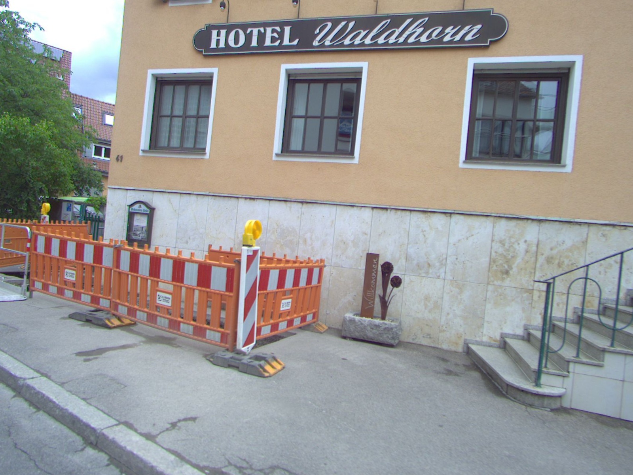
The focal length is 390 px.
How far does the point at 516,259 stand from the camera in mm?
5746

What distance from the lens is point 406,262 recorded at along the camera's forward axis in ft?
20.3

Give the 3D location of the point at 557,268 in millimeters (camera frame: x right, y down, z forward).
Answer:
(3472, 427, 5581)

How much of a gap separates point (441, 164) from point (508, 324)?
253 cm

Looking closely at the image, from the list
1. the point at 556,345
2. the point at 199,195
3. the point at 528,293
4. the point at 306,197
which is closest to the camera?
the point at 556,345

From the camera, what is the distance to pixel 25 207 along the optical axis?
12458 mm

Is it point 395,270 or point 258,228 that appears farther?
point 258,228

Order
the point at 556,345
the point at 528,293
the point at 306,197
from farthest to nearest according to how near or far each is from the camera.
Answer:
the point at 306,197 → the point at 528,293 → the point at 556,345

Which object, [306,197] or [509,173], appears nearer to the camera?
[509,173]

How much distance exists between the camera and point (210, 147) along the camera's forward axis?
7.22m

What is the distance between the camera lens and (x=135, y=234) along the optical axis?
7529 millimetres

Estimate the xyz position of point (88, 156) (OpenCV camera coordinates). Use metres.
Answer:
(-16.93, -5.76, 29.27)

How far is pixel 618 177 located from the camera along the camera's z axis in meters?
5.43

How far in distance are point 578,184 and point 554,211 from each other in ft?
1.54

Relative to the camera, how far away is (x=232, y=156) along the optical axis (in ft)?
23.2

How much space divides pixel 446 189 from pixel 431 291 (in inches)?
60.6

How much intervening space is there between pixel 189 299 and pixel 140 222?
1.78 meters

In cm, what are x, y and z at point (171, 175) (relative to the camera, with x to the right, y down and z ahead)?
(-272, -112, 741)

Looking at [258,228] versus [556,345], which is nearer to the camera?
[556,345]

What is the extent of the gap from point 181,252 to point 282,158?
8.32 ft

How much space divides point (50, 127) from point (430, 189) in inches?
548

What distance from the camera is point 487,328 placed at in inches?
227

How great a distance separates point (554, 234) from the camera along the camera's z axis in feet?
18.5
